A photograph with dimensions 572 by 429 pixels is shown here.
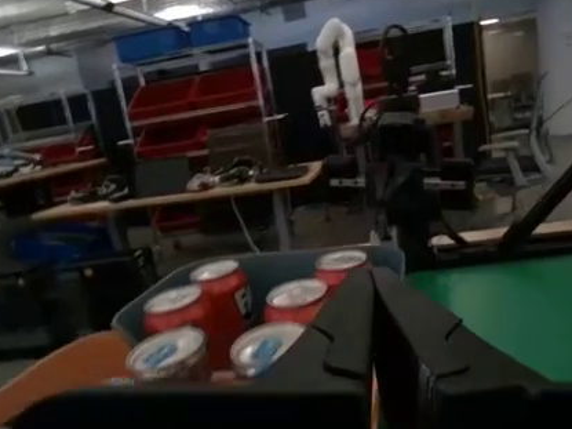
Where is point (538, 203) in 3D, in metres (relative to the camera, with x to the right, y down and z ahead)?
(0.387, -0.017, 0.652)

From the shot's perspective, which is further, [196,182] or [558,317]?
[196,182]

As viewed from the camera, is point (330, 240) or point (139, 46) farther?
point (139, 46)

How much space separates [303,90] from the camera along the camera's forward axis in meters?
3.612

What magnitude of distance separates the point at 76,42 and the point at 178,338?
16.805ft

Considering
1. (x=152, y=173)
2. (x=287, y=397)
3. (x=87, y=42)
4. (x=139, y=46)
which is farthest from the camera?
(x=87, y=42)

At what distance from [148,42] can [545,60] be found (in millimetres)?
3578

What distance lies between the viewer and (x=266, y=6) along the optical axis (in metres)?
4.401

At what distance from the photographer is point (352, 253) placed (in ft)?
1.577

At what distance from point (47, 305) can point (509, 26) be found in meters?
4.395

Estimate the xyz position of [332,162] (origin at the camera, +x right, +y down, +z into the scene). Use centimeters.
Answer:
(6.1, -6.7, 57.1)

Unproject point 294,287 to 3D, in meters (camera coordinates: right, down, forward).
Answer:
(0.008, 0.067, 0.412)

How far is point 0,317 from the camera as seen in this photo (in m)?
2.717

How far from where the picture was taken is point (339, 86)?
2.667 m

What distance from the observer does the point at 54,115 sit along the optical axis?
190.81 inches

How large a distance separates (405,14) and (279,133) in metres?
1.851

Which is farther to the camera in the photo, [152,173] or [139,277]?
[152,173]

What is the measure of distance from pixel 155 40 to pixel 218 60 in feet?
1.680

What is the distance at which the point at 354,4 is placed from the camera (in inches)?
169.60

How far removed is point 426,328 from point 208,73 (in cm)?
388.4

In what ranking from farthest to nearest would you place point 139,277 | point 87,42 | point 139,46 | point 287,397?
point 87,42, point 139,46, point 139,277, point 287,397

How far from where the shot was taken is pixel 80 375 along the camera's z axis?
40.2cm

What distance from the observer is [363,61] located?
3274 millimetres
